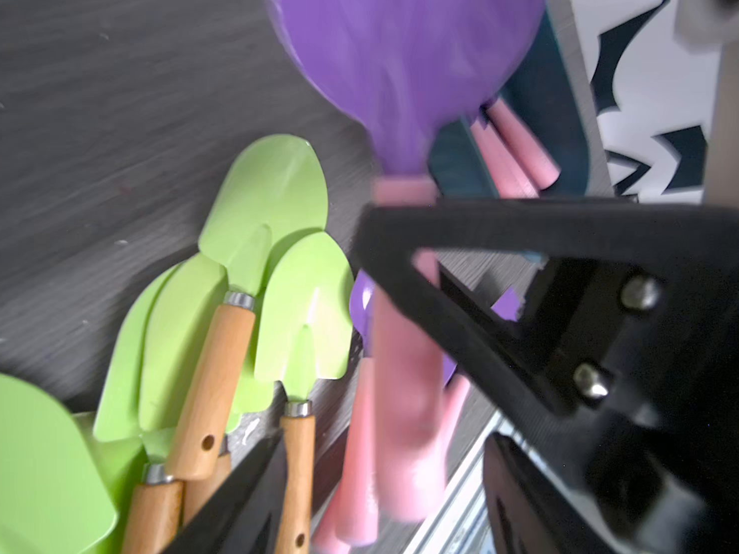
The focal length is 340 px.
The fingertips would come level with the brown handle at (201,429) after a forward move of 4.8 cm.
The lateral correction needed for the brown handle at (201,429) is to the left.
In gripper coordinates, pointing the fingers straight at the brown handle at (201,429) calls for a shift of 8.5 cm left and 5.0 cm down.
